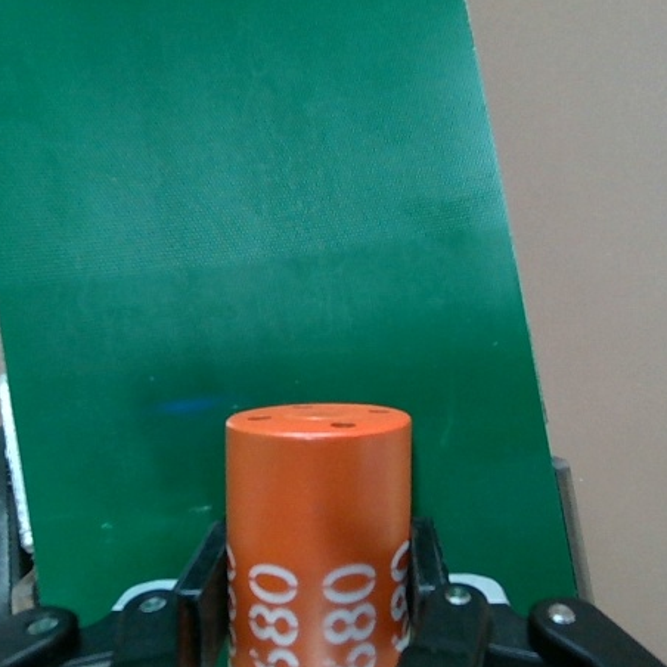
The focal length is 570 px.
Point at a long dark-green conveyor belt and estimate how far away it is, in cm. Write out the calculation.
Pixel: (244, 202)
Endpoints: (1, 327), (511, 248)
Span in pixels = √((511 - 1)² + (327 - 248)²) = 516 px
Physical span ≈ 14.7 cm
Depth = focal length · physical span / span in pixels = 570 · 14.7 / 516 = 16.2 cm
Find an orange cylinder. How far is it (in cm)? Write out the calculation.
Pixel: (316, 471)
Endpoints: (227, 543), (408, 543)
Span in pixels = 408 - 227 = 181 px
Physical span ≈ 4.0 cm
Depth = focal length · physical span / span in pixels = 570 · 4.0 / 181 = 12.6 cm
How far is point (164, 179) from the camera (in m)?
0.161
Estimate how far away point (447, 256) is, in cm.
17.2
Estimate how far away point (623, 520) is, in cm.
25.5
